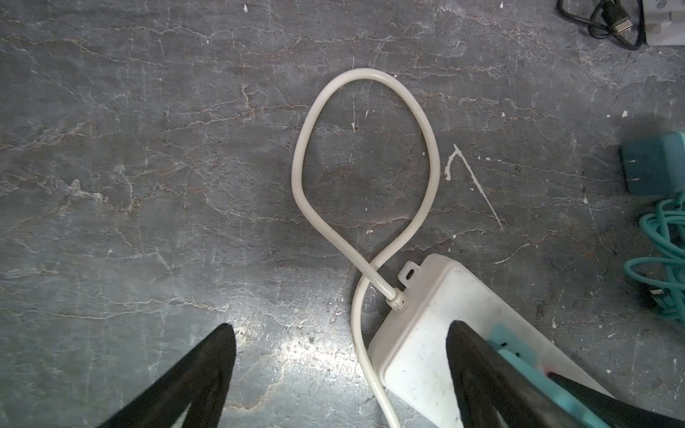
fingertip-to-white power strip at 446,295 distance (cm) ... 7.4
Vertical fingertip aim correction toward the plug at 614,15 (wrist cam) ... up
required lateral move for the plug at 614,15 ... right
gripper approach offset of the plug at 614,15 (cm) ... 15.7
